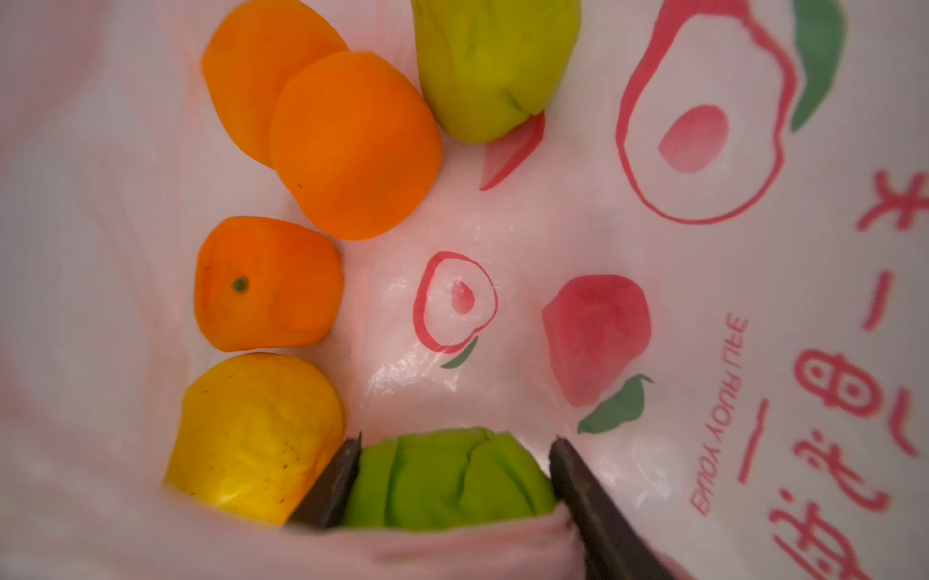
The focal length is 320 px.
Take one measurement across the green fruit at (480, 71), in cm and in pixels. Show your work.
Real span: about 6.0 cm
Opposite edges: (419, 71), (564, 71)
Span in the image = 564 - 419 = 145 px
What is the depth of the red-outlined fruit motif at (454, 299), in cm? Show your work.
Real span: about 4.9 cm
Opposite edges: (425, 345), (478, 263)
Span in the image = sqrt((478 - 425)^2 + (345 - 263)^2) = 98 px
Distance = focal length * real span / span in the image = 320 * 4.9 / 98 = 16.0 cm
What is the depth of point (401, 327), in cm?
17.7
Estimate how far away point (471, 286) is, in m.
0.163
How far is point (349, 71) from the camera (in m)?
0.128
